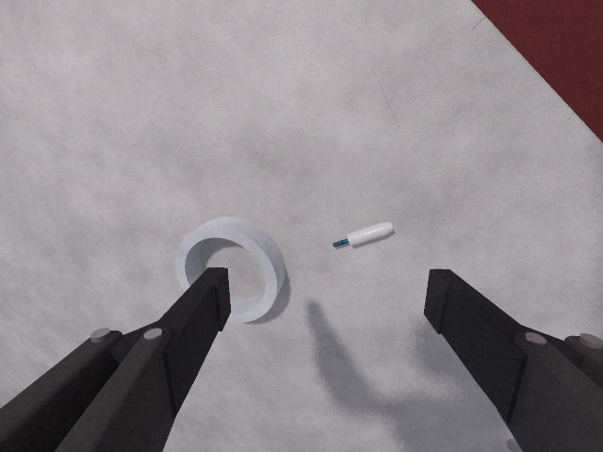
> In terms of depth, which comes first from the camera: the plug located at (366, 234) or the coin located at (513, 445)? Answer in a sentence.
I'd say the plug.
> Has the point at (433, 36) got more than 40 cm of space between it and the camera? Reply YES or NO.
NO.
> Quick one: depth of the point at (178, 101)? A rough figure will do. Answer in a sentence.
I'd say 22 cm.
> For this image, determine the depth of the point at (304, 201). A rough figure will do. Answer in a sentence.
It's 22 cm away.
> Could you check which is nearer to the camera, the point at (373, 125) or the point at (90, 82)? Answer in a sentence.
The point at (373, 125) sits closer.
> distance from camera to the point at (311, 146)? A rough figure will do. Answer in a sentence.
It's 21 cm away.
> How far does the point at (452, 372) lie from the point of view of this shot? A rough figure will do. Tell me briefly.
25 cm or so.
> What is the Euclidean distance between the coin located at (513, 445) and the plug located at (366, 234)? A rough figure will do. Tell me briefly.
About 26 cm, straight-line.
